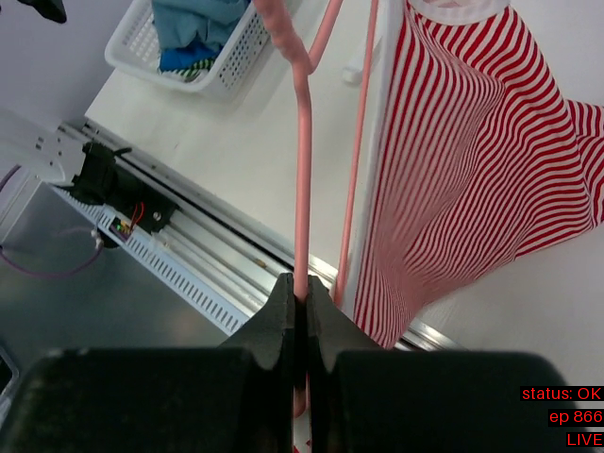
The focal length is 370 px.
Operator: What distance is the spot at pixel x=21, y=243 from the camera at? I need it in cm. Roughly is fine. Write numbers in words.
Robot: Seventy-five centimetres
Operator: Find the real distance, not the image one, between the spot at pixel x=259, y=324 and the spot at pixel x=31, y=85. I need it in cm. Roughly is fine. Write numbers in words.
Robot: Eighty-nine centimetres
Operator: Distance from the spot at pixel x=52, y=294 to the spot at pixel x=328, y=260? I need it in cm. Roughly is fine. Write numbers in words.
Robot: Fifty-four centimetres
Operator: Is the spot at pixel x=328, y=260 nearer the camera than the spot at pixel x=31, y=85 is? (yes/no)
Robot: Yes
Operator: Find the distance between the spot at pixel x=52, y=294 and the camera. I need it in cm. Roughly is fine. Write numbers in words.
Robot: Sixty-eight centimetres
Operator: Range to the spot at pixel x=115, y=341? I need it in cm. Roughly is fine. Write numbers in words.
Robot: Sixty-one centimetres
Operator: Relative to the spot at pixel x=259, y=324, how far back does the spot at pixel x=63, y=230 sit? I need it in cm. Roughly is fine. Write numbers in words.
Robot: Sixty-three centimetres
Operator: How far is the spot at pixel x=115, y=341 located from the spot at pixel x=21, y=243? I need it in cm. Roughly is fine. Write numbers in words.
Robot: Thirty-four centimetres
